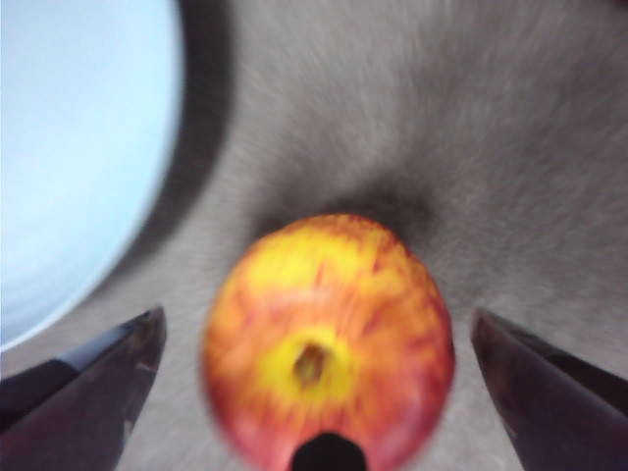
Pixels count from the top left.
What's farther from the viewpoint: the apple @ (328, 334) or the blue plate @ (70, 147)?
The blue plate is more distant.
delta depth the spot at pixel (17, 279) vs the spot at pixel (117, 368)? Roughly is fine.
Around 73mm, I think.
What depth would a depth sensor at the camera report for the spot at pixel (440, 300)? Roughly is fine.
The depth is 120mm.
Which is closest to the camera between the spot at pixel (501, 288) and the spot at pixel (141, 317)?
The nearer one is the spot at pixel (141, 317).
